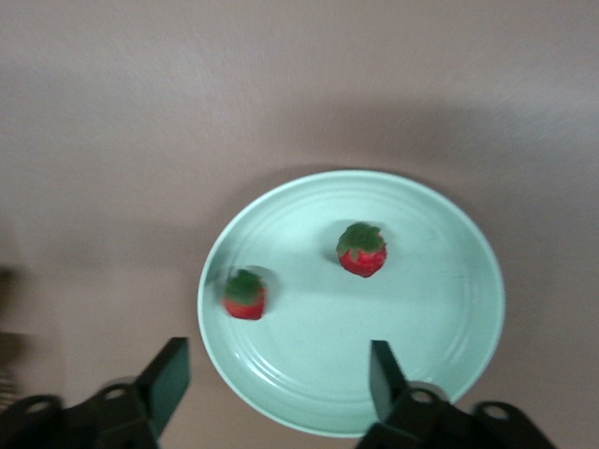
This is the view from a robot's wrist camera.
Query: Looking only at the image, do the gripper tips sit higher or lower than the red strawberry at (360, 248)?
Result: Lower.
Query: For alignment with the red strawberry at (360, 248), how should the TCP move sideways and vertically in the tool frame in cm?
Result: Right 4.5 cm, up 4.6 cm.
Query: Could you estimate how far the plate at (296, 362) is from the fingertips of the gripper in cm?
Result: 11.6 cm.
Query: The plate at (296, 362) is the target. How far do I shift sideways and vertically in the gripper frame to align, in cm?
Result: Right 0.5 cm, down 4.8 cm.
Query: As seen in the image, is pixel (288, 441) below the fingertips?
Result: Yes.
